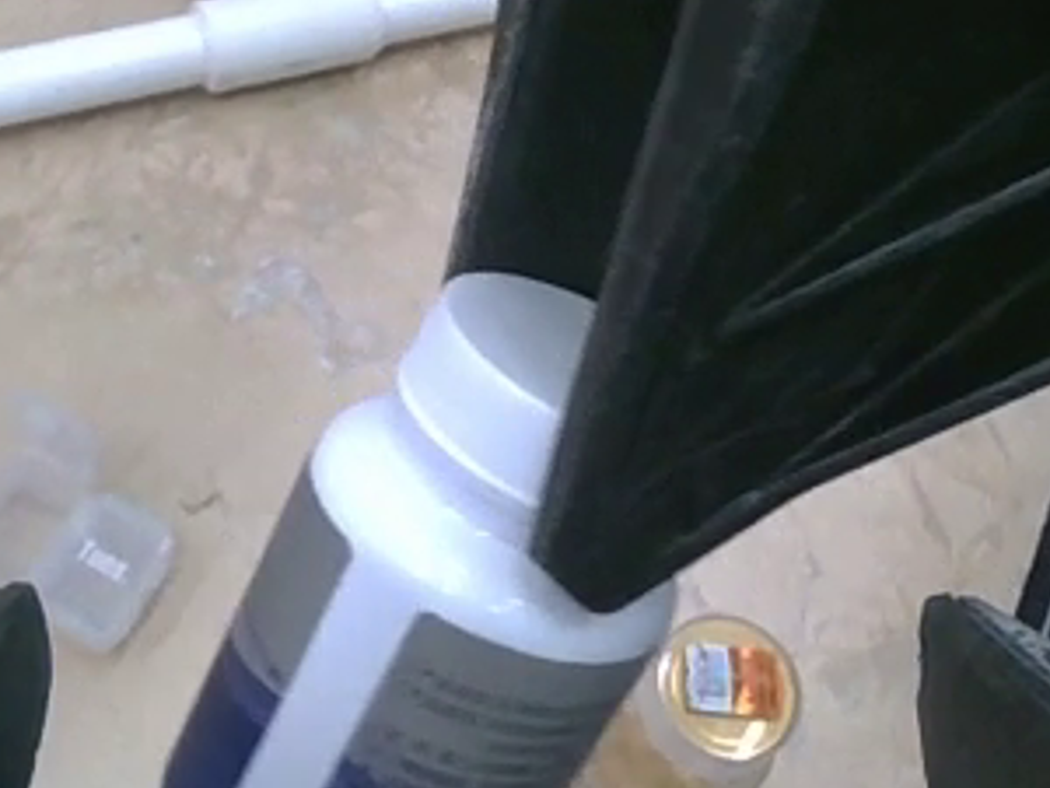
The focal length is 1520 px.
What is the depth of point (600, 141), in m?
0.19
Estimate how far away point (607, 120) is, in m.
0.19
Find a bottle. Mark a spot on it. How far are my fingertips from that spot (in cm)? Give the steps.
Where the fingertips would meet: at (476, 625), depth ≈ 14.8 cm
Bottle: at (414, 684), depth ≈ 17.5 cm
Ahead = object depth - fingertip depth = 17.5 - 14.8 = 2.7 cm
Right of the fingertips ≈ -0.9 cm
Down from the fingertips ≈ 1.1 cm
Total distance = √(ahead² + right² + down²) = √(2.7² + (-0.9)² + 1.1²) = 3.1 cm
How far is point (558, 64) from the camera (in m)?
0.19
